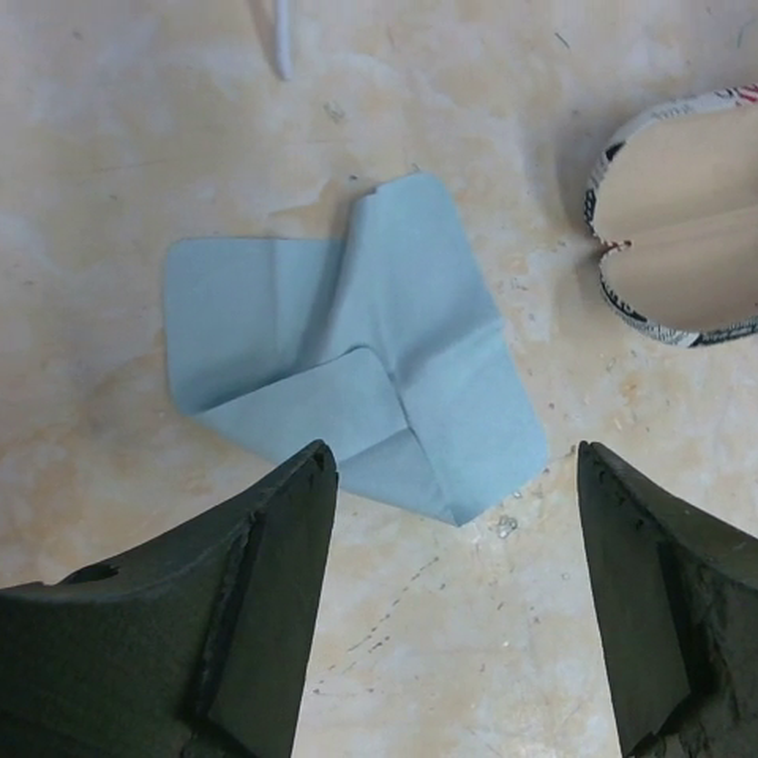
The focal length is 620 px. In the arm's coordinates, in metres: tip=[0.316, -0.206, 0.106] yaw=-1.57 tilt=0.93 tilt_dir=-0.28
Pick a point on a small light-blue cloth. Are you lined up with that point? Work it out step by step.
Small light-blue cloth: pixel (362, 343)
Going straight down, the gripper lands at: (375, 433)
Error right in the image: about -0.005 m
Error up in the image: about 0.034 m
Image right, in the arm's axes = (cos(yaw), sin(yaw)) = (cos(-1.57), sin(-1.57)) = (0.001, -1.000)
Image up, in the arm's axes = (-sin(yaw), cos(yaw)) = (1.000, 0.001)
Move = error right * image right + error up * image up = -0.005 * (0.001, -1.000) + 0.034 * (1.000, 0.001) = (0.034, 0.005) m
Goal = tip + move = (0.316, -0.206) + (0.034, 0.005) = (0.350, -0.201) m
Distance to move = sqrt(0.034^2 + 0.005^2) = 0.034 m
Lined up (within 0.02 m)? 0.034 >= 0.02, so no
